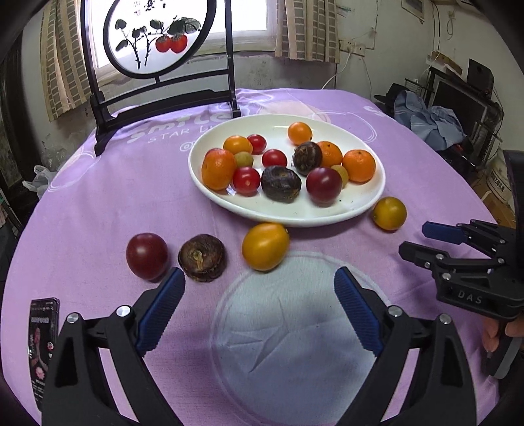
**Question:** The yellow-orange fruit at x=265, y=246: how wide? [millimetres] Answer in a sentence.
**Answer:** It measures about 35 mm.

**Question:** Work out which of the white oval plate at x=366, y=203 and the dark red fruit at x=146, y=256 is closer to the camera. Answer in a sentence.
**Answer:** The dark red fruit is in front.

**Question:** Depth reading at the brown wrinkled fruit at x=202, y=257? [millimetres] Answer in a sentence.
**Answer:** It's roughly 160 mm from the lens.

